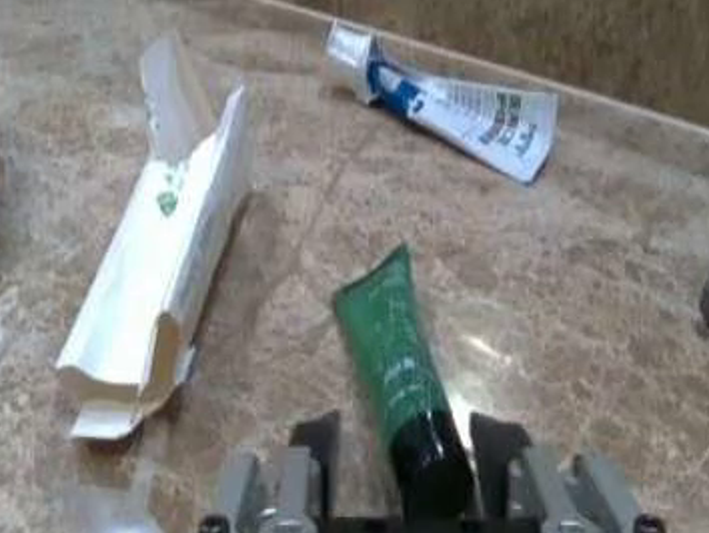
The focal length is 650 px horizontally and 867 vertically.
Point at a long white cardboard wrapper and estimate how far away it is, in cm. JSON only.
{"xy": [125, 355], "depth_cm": 23.7}
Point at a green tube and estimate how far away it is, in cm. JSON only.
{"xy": [375, 305], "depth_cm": 25.2}
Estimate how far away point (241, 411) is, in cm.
24.1
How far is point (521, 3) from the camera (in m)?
0.432
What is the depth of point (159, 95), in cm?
31.6
